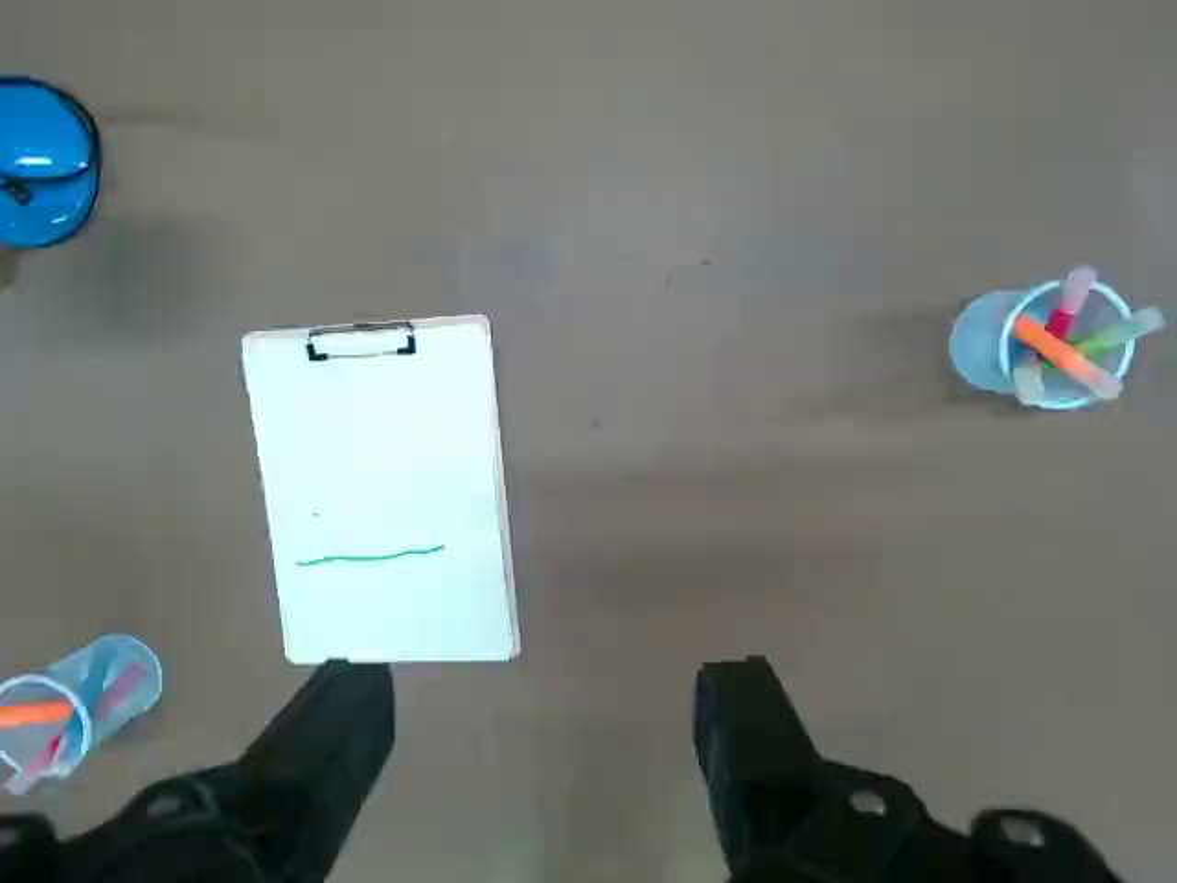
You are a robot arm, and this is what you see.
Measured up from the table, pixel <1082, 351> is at 3 in.
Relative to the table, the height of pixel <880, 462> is 0 in.
